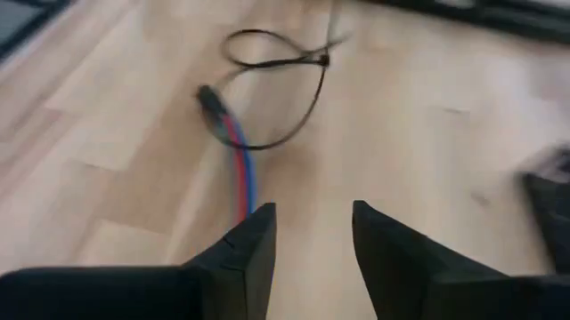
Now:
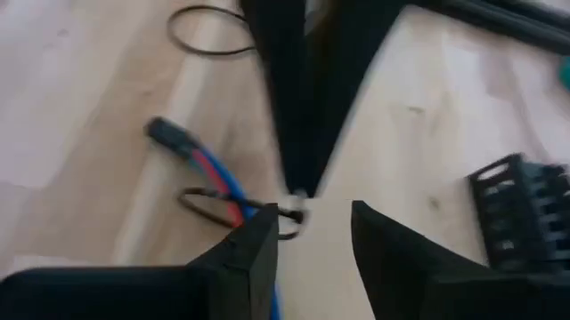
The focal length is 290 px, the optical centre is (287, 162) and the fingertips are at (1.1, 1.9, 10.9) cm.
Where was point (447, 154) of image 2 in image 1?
[491, 150]
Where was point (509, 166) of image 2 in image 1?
[566, 159]
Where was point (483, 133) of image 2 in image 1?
[530, 131]
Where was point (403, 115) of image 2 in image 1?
[443, 116]
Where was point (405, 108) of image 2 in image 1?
[445, 110]
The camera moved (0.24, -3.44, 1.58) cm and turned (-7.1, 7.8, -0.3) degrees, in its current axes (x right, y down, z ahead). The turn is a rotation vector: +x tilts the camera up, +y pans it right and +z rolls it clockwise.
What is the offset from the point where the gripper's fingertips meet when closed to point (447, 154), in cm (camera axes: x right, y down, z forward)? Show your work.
Match in image 1: (491, 150)
Lens distortion: small
Corrected for the turn = (491, 150) rotated by (7.1, -7.8, 0.3) degrees = (439, 117)
Parallax in y = 117 - 154 = -37 px
Pixels from centre = 117 - 162 = -45 px
Depth = (focal length · move down - pixels from centre · move ahead) / parallax = (290 · (-3.44) - (-45) · 1.58) / (-37) = (-997.6 - (-71.1)) / (-37) = -926.5 / (-37) = 25.0 cm
Right of the camera ≈ 13.9 cm
Down from the camera ≈ -0.7 cm
Offset = (right, down, depth) - fingertips = (13.9, -0.7, 25.0) - (1.1, 1.9, 10.9) = (12.8, -2.6, 14.1) cm
Between the fingers? no
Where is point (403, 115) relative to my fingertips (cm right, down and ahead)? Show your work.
Match in image 1: (443, 116)
Lens distortion: small
Corrected for the turn = (443, 116) rotated by (7.1, -7.8, 0.3) degrees = (399, 83)
Parallax in y = 83 - 115 = -32 px
Pixels from centre = 83 - 162 = -79 px
Depth = (focal length · move down - pixels from centre · move ahead) / parallax = (290 · (-3.44) - (-79) · 1.58) / (-32) = (-997.6 - (-124.82)) / (-32) = -872.78 / (-32) = 27.3 cm
Right of the camera = (x - centre x) · depth / focal length = (403 - 287) · 27.3 / 290 = 10.9 cm
Down from the camera = (y - centre y) · depth / focal length = (115 - 162) · 27.3 / 290 = -4.4 cm
Offset = (right, down, depth) - fingertips = (10.9, -4.4, 27.3) - (1.1, 1.9, 10.9) = (9.8, -6.3, 16.4) cm
Between the fingers? no
